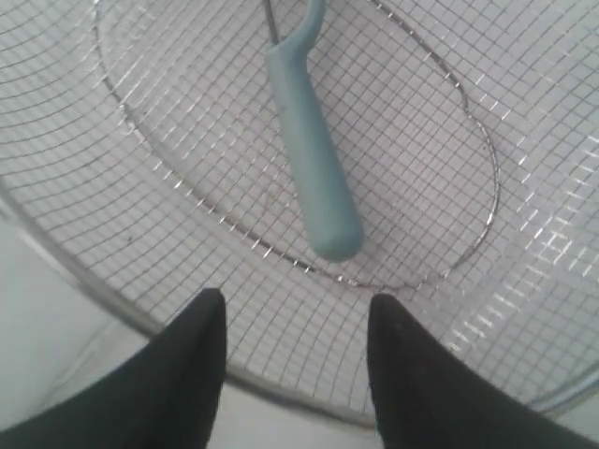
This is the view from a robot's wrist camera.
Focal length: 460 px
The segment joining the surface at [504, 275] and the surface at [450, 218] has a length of 4 centimeters.
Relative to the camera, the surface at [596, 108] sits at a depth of 20 centimeters.
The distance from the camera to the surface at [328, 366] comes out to 21 centimeters.
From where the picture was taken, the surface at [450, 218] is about 21 centimeters away.
